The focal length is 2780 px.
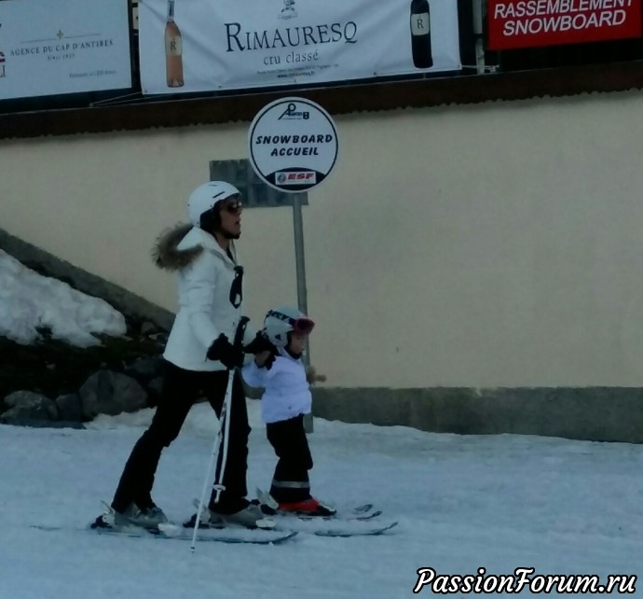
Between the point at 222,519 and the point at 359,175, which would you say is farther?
the point at 359,175

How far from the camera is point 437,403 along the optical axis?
763 inches

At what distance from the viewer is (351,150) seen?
781 inches

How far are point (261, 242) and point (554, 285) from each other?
258cm

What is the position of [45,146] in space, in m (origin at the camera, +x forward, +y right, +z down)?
(21.75, -2.16, -1.20)

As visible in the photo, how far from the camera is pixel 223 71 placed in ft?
68.0

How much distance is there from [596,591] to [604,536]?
212 cm

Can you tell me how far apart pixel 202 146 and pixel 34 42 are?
2.32 m

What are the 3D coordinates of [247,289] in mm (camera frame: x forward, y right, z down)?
(20453, -545, -72)

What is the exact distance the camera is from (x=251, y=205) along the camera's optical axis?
19984 mm

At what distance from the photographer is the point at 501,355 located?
19.2 meters

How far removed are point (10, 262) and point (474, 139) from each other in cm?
452

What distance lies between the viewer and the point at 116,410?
19.5 meters

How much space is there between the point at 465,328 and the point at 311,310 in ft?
4.28

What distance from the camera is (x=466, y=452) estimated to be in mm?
17969

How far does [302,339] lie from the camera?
14.0 m

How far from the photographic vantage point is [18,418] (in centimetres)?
1884

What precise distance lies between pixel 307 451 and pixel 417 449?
14.2 feet

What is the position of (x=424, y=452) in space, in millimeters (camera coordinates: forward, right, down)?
(18062, 669, 990)

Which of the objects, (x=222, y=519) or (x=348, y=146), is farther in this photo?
(x=348, y=146)
